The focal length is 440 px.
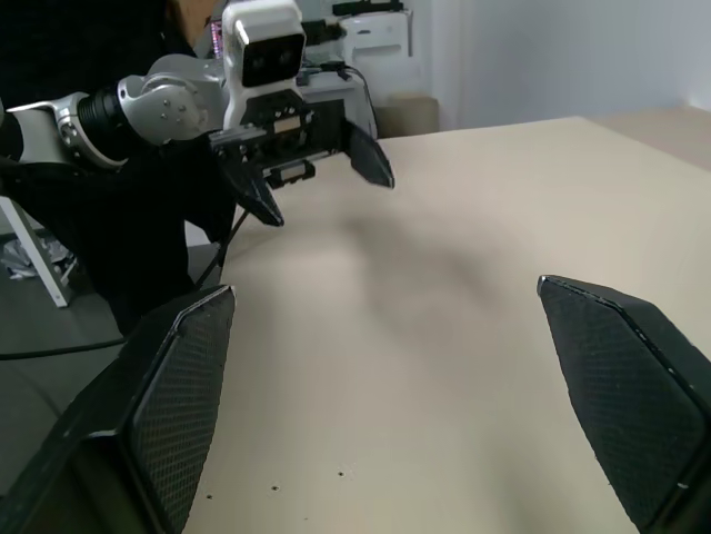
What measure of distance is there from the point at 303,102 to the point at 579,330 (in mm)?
278

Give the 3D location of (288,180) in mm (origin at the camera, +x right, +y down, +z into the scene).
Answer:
(-47, -66, 341)

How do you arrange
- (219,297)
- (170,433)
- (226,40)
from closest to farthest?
1. (170,433)
2. (219,297)
3. (226,40)

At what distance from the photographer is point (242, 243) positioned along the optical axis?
470mm

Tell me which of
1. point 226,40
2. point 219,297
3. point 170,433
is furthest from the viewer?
point 226,40

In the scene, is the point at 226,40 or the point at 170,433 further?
the point at 226,40

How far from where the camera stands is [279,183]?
33.9 centimetres

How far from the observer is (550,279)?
0.098 m

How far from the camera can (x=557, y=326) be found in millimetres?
95

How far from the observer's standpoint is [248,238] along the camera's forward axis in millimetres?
476

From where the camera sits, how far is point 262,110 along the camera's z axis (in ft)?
1.013

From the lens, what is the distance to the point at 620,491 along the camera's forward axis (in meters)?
0.073

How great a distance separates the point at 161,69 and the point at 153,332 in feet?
1.164

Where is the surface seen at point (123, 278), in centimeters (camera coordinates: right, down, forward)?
(-46.2, 2.7, 89.5)

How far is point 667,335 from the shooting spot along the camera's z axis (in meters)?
0.067

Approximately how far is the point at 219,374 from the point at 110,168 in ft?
1.259

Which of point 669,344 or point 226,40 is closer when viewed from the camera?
point 669,344

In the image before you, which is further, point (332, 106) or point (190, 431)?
point (332, 106)

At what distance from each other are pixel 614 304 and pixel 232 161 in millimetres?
273

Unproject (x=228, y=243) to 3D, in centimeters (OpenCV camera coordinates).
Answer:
(-13.3, -2.5, 48.4)

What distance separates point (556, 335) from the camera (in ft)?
0.318

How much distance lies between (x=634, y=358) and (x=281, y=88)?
0.296m
